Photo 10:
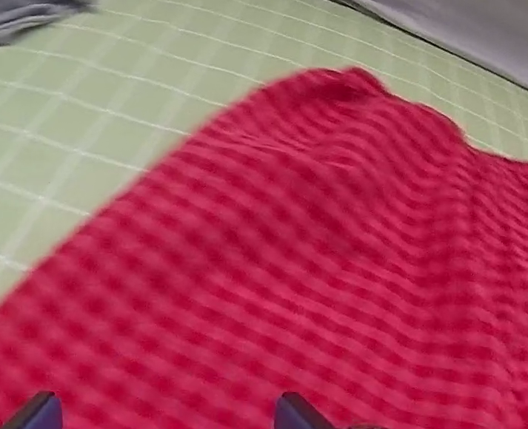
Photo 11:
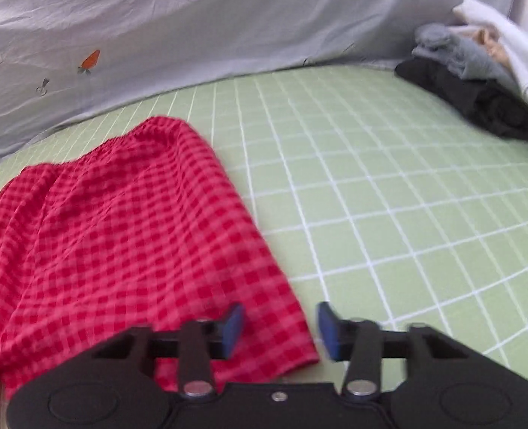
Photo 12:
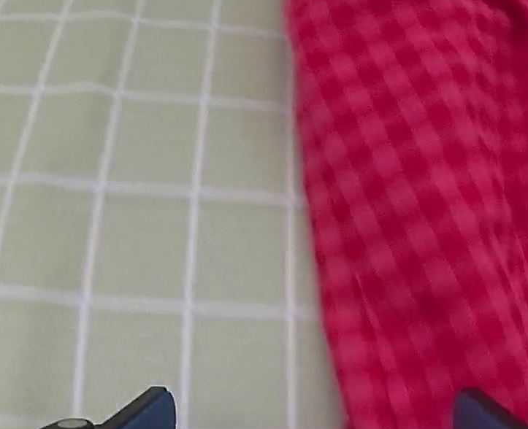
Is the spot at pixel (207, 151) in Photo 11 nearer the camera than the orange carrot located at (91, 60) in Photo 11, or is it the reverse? spot at pixel (207, 151) in Photo 11
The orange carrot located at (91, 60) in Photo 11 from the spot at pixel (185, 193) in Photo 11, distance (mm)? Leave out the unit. 455
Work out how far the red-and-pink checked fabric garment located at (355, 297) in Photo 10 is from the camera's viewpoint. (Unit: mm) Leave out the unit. 303
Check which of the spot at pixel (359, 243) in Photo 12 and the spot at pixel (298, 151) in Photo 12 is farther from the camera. spot at pixel (298, 151) in Photo 12
